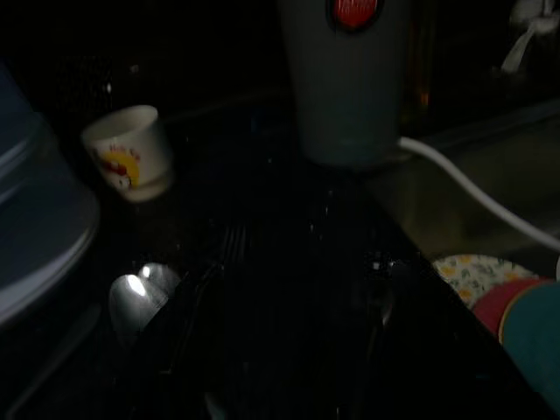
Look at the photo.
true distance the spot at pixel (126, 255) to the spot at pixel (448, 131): 396 millimetres.
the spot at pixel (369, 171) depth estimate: 420 millimetres.
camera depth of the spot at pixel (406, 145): 424 millimetres.
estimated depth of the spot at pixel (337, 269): 287 millimetres.
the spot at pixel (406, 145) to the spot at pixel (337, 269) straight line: 211 millimetres.
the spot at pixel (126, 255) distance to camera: 342 millimetres.
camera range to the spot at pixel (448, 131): 442 millimetres.
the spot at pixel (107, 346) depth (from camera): 267 millimetres.
